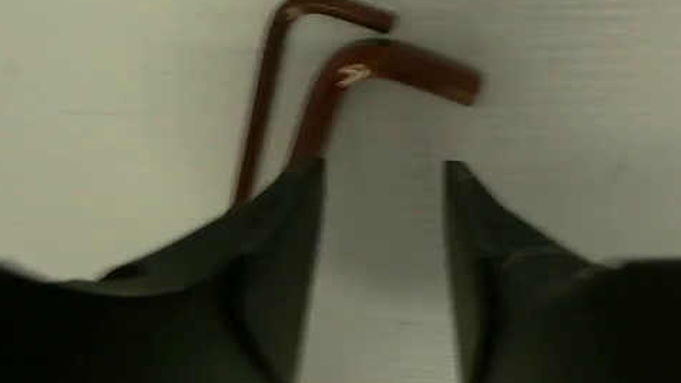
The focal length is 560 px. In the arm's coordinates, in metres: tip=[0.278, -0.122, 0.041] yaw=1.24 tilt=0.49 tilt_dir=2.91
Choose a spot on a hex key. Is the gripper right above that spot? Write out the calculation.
Hex key: pixel (299, 4)
Going straight down, the gripper lands at: (390, 125)
Offset right in the image ≈ -0.026 m
Offset up in the image ≈ 0.039 m
Image right, in the arm's axes = (cos(yaw), sin(yaw)) = (cos(1.24), sin(1.24)) = (0.325, 0.946)
Image up, in the arm's axes = (-sin(yaw), cos(yaw)) = (-0.946, 0.325)
Move = offset right * image right + offset up * image up = -0.026 * (0.325, 0.946) + 0.039 * (-0.946, 0.325) = (-0.045, -0.012) m
Goal = tip + move = (0.278, -0.122) + (-0.045, -0.012) = (0.233, -0.134) m
Distance to move = sqrt((-0.045)^2 + (-0.012)^2) = 0.047 m
Lined up (within 0.02 m)? 0.047 >= 0.02, so no
